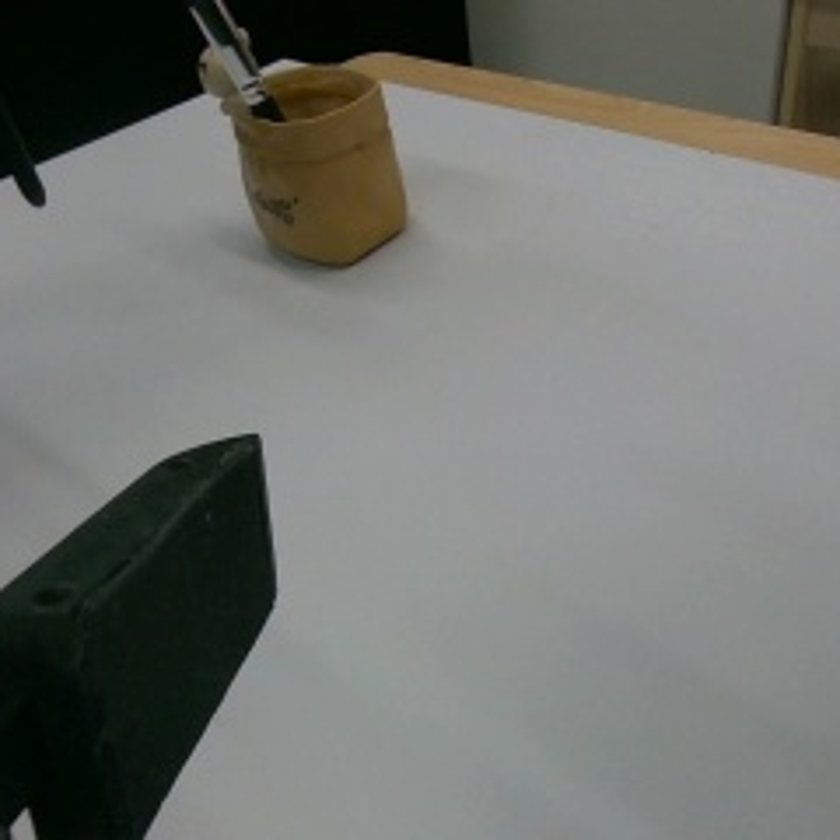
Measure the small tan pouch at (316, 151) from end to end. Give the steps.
Physical size ~ 10.6 cm
Edges: (296, 72), (344, 262)
Apparent size = sqrt((344 - 296)**2 + (262 - 72)**2) = 196 px
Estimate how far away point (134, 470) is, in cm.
29.7
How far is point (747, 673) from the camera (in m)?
0.214
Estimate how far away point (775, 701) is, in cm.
20.7
